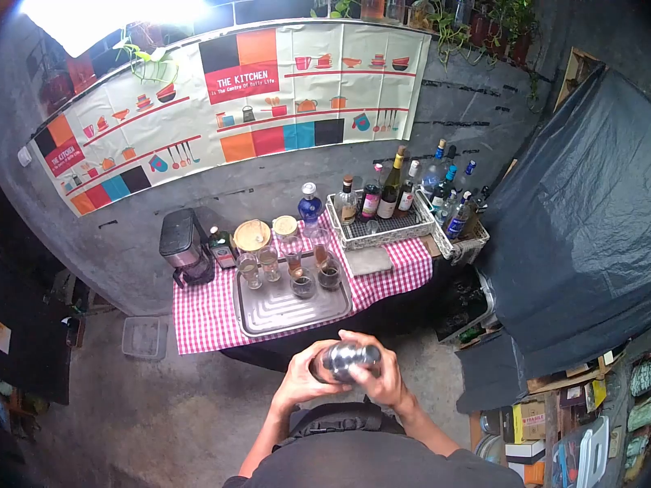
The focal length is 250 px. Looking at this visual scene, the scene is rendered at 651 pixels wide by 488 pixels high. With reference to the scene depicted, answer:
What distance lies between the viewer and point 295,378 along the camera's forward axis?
39.8 centimetres

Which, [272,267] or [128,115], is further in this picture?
[272,267]

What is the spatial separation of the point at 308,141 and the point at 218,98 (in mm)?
345

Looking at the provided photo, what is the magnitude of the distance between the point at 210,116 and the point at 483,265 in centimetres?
132.1

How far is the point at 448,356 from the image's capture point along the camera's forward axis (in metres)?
1.396

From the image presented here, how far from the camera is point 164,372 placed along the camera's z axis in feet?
4.151

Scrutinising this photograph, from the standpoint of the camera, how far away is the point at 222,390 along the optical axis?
126.5cm

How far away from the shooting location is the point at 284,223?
1.040 metres

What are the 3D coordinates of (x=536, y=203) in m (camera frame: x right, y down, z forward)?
(0.855, -0.164, 0.737)

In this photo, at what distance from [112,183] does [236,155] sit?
511mm

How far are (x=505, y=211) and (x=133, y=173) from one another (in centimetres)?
151.2

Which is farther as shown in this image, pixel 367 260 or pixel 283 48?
pixel 367 260

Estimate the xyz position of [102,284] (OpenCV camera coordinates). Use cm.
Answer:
(-127.7, 22.7, 98.9)

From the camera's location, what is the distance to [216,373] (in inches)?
52.35

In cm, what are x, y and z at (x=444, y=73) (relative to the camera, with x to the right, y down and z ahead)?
(42.9, -62.4, 68.0)

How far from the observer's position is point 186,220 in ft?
2.615

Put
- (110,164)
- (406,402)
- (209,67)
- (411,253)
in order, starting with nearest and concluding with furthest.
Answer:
(406,402), (209,67), (110,164), (411,253)

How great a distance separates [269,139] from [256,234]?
403 mm

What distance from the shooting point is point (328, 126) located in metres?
0.799

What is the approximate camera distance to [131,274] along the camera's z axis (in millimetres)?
1009

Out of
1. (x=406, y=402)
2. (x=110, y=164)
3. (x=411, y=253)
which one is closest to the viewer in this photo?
(x=406, y=402)

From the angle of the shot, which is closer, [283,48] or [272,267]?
[283,48]

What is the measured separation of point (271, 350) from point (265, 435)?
0.538 meters
